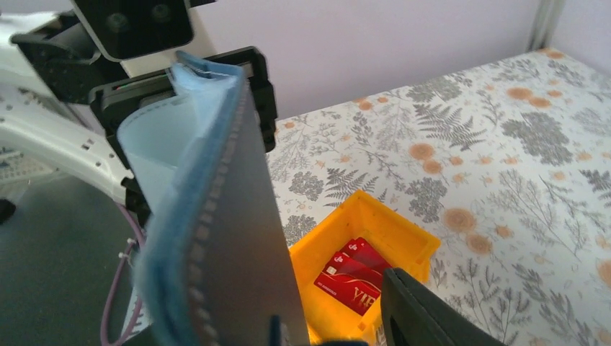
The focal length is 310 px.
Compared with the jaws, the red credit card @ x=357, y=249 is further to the right in the image.
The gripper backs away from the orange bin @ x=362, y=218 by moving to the left.
